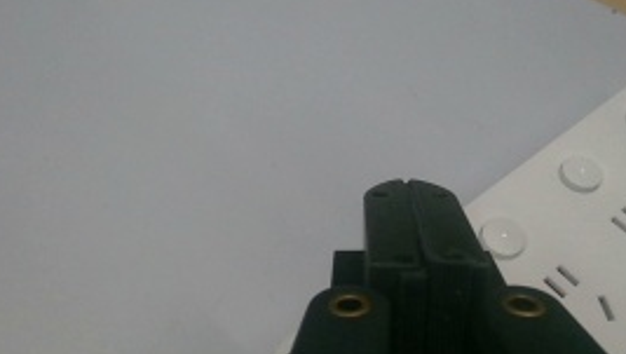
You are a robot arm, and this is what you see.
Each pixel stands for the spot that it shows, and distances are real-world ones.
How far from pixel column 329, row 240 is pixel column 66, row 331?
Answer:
about 0.100 m
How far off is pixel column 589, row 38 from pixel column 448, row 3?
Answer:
about 0.080 m
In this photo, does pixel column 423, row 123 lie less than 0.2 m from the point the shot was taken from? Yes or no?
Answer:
no
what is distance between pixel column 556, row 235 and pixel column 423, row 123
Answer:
about 0.093 m
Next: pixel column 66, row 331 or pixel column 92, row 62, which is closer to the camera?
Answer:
pixel column 66, row 331
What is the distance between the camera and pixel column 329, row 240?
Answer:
about 0.203 m
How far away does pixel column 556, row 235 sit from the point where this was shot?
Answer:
about 0.163 m
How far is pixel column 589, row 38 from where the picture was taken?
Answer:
about 0.268 m
